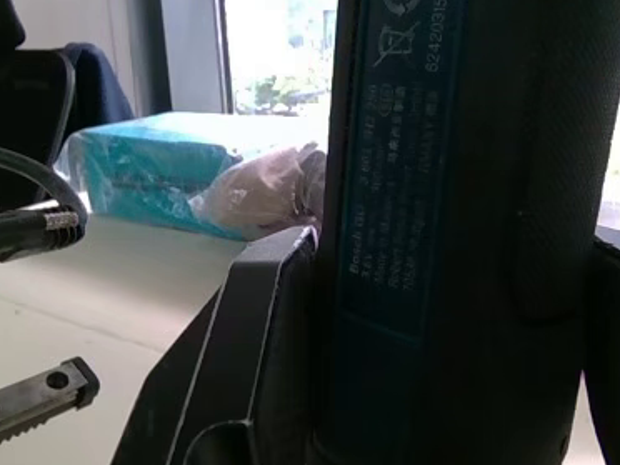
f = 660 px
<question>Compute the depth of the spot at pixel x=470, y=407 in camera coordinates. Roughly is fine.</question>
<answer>8cm</answer>
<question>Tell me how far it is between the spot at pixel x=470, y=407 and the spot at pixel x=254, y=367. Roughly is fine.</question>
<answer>3cm</answer>
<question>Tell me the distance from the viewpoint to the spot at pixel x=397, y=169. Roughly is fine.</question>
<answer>7cm</answer>
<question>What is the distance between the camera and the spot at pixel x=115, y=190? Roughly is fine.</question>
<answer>66cm</answer>
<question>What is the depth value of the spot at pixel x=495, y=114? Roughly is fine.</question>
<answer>7cm</answer>
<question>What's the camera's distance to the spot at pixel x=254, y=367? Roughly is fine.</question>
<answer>7cm</answer>
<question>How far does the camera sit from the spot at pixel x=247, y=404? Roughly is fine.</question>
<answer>6cm</answer>
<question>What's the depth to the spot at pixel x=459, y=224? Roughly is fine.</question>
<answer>7cm</answer>
